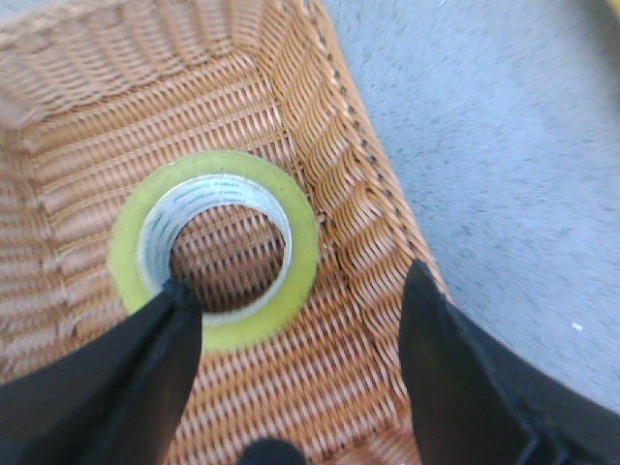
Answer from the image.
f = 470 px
* **point (56, 207) depth:** 0.318 metres.
* **depth at point (583, 315):** 0.310 metres.
* **point (266, 300) vs point (245, 358) nearer:** Point (266, 300).
* **point (534, 330) camera distance:** 0.308 metres.
